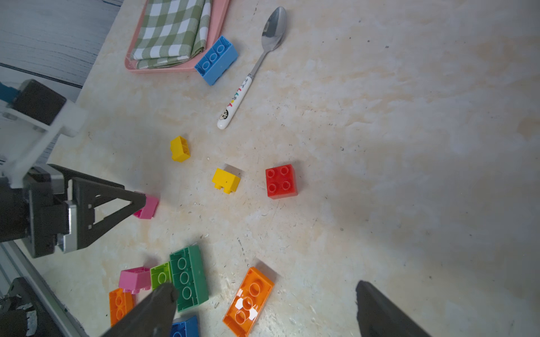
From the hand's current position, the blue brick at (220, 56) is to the left.
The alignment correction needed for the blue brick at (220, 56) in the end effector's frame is 7.1 cm to the left and 11.4 cm up.
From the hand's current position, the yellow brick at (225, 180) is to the left.
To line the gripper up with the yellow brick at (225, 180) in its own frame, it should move 5.4 cm to the left and 2.4 cm down.
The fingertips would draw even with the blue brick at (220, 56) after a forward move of 26.3 cm.
